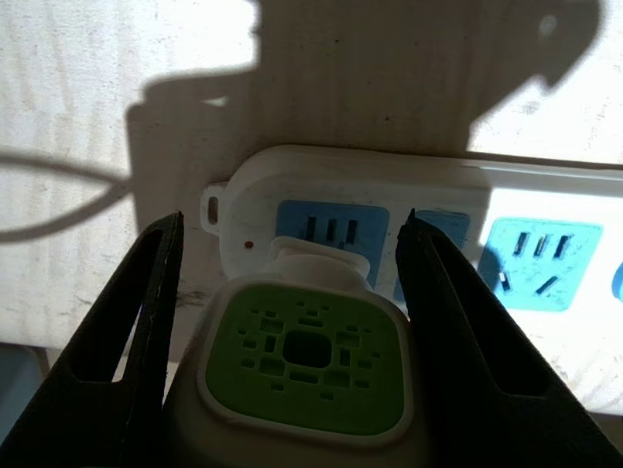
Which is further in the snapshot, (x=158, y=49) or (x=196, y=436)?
(x=158, y=49)

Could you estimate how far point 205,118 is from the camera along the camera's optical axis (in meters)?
0.174

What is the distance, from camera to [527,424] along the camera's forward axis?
0.236ft

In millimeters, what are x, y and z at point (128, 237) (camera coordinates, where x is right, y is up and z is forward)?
(-73, -1, 192)

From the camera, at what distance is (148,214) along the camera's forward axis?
188 mm

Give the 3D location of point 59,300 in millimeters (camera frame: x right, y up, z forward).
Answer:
(-108, -28, 202)

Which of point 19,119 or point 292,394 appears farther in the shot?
point 19,119

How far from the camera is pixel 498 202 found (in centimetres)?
16.4

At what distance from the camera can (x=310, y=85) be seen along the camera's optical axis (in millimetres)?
172

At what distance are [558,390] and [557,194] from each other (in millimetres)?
103

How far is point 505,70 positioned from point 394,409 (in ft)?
0.437

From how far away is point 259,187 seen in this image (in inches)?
6.34

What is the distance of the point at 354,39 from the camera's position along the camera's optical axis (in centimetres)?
16.7

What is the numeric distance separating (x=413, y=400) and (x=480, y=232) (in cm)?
9.4

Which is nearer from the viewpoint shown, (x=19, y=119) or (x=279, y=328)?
(x=279, y=328)

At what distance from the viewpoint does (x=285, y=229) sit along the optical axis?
16.4 cm

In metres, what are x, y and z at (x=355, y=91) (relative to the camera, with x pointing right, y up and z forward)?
(0.014, 0.048, 0.174)

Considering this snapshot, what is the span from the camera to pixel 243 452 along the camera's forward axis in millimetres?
73

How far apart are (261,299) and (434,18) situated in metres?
0.117

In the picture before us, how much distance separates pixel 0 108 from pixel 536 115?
18.7 cm

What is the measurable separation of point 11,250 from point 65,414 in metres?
0.154
